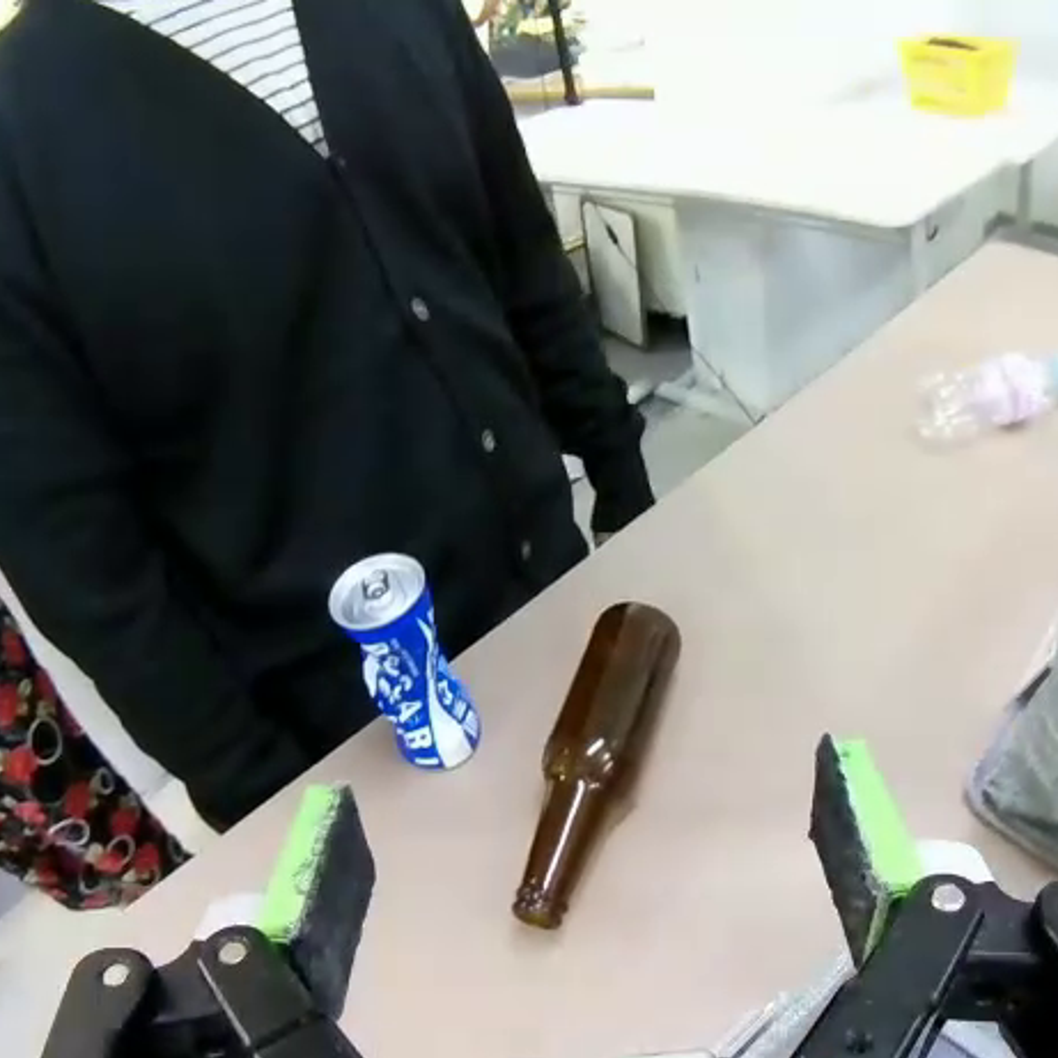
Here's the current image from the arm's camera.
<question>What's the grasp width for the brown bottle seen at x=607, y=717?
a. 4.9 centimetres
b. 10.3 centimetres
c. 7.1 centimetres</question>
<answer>a. 4.9 centimetres</answer>
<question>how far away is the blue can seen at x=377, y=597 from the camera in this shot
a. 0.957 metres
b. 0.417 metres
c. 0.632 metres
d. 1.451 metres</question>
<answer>b. 0.417 metres</answer>
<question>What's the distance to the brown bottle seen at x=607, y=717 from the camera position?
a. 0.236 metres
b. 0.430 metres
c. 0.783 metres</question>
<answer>b. 0.430 metres</answer>
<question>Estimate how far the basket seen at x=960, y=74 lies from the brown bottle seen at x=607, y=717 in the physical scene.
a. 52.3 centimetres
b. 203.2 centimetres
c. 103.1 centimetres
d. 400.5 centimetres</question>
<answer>b. 203.2 centimetres</answer>
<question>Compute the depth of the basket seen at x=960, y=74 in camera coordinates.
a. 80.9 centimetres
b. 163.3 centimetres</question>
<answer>b. 163.3 centimetres</answer>
